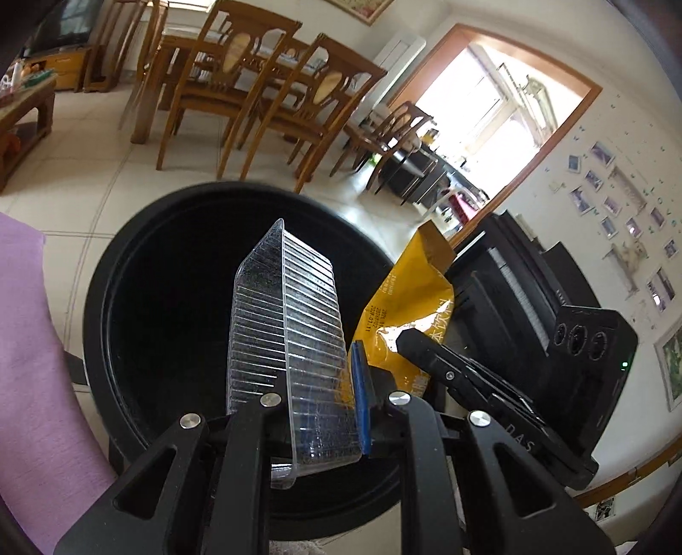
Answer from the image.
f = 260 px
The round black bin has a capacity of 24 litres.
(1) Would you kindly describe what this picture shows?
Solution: A gripper holds a clear ribbed plastic container over a round black bin in a tiled room with wooden furniture and small pictures on the wall.
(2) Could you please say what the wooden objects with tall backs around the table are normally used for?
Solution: They are normally used for sitting on.
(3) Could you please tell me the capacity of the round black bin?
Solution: 24 litres
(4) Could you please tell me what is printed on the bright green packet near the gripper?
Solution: The packet is yellow, not green.
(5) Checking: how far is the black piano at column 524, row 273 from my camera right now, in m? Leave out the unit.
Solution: 1.27
